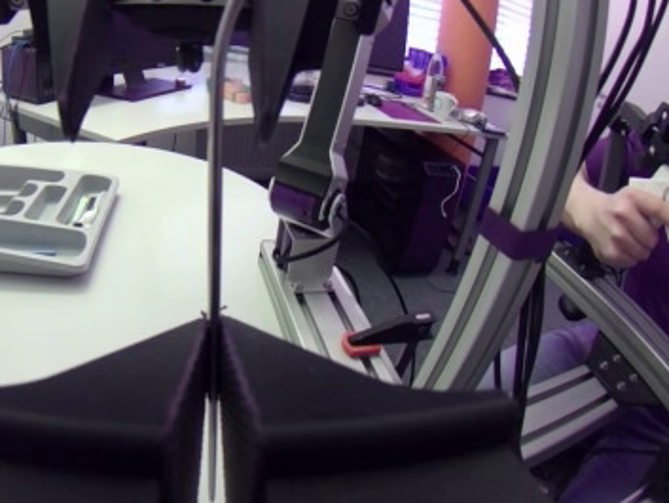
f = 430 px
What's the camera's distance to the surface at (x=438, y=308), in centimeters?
184.9 cm
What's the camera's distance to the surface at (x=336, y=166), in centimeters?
47.1 cm
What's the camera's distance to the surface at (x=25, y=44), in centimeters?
100.6 cm
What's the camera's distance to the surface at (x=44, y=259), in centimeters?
43.4 cm
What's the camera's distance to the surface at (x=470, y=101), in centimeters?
232.6 cm
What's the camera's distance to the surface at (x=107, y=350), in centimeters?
39.7 cm
